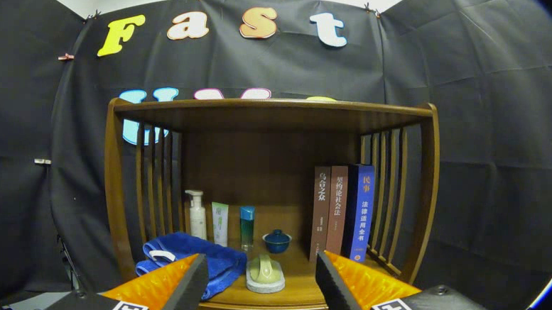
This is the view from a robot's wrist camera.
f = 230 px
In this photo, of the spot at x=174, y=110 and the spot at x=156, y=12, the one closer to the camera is the spot at x=174, y=110.
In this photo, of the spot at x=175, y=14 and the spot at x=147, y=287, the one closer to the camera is the spot at x=147, y=287.
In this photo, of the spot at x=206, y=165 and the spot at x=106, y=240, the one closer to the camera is the spot at x=206, y=165.
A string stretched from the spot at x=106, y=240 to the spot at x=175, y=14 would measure 63.1 inches.
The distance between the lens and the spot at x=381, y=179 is 20.6 inches.
